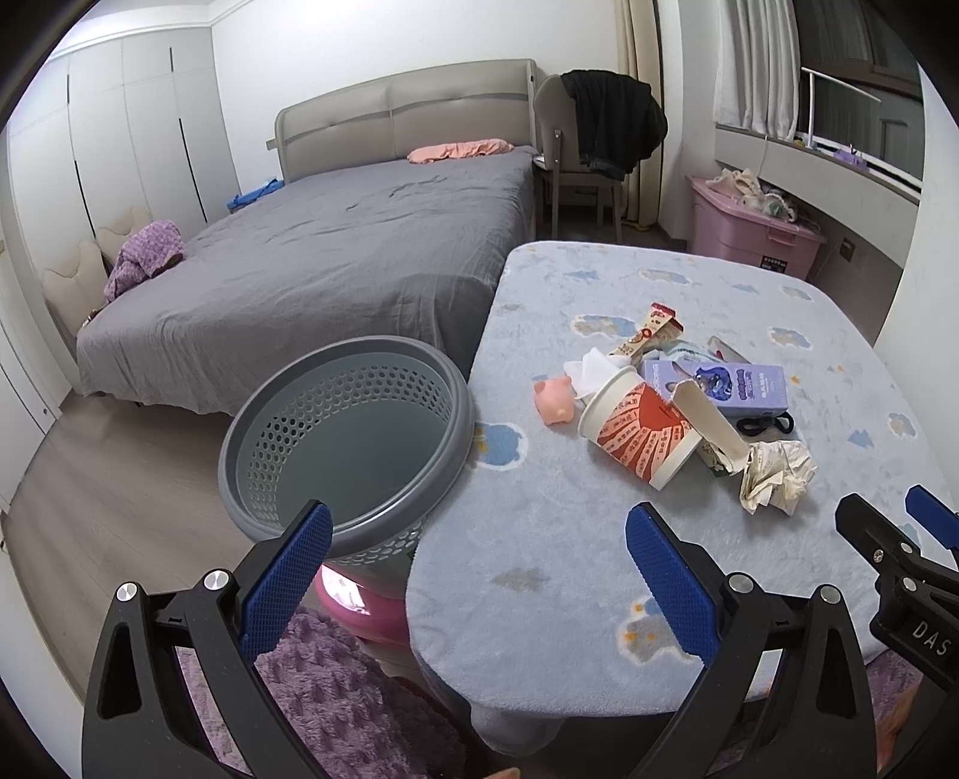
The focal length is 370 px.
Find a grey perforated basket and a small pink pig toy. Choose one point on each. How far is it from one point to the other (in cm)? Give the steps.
Grey perforated basket: at (348, 437), depth ≈ 48.3 cm
Small pink pig toy: at (554, 402), depth ≈ 31.3 cm
Offset across the image ≈ 25.0 cm
Depth offset = 48.3 − 31.3 = 17.0 cm
Total distance = √(offset across the image² + depth offset²) = √(25.0² + 17.0²) = 30.2 cm
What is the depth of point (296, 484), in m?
0.420
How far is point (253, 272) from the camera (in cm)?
65.2
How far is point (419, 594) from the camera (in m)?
0.224
